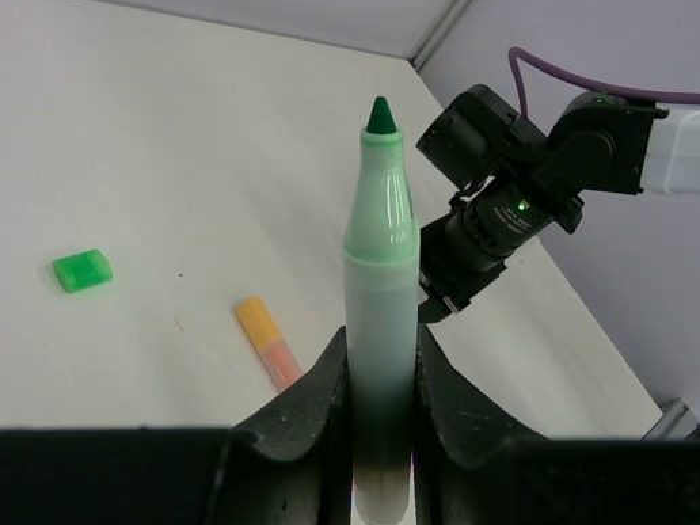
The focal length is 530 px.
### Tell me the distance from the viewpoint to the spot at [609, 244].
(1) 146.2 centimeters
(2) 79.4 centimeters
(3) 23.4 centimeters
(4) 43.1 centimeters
(2)

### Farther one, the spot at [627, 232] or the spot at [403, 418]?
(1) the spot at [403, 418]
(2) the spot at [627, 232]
(2)

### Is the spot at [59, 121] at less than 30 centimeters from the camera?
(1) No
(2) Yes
(1)

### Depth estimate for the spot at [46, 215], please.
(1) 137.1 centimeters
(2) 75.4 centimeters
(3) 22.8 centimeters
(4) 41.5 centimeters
(4)

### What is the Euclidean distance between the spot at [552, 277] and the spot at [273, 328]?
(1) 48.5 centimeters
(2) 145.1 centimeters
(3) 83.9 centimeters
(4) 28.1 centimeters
(1)

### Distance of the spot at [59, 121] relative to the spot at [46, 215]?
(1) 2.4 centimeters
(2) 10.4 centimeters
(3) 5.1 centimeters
(2)

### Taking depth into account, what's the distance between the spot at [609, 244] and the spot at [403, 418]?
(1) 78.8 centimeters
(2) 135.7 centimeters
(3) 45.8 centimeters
(1)

